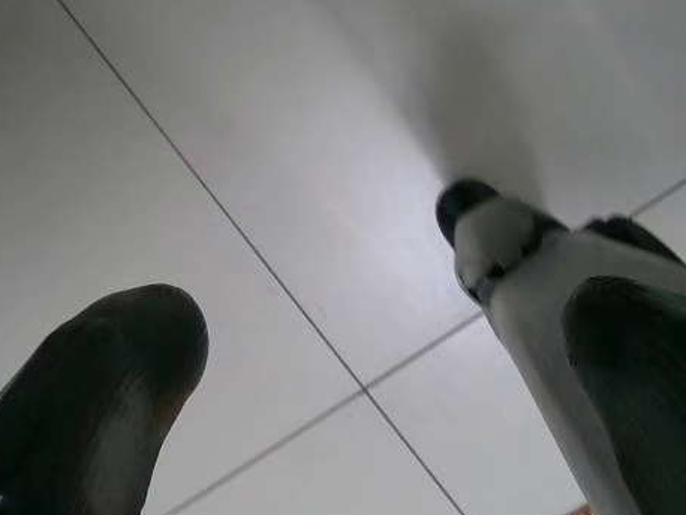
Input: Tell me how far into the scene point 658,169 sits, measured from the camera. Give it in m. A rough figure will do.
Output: 0.58 m
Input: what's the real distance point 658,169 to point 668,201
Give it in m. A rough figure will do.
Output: 0.04 m
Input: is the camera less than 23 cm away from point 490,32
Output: no
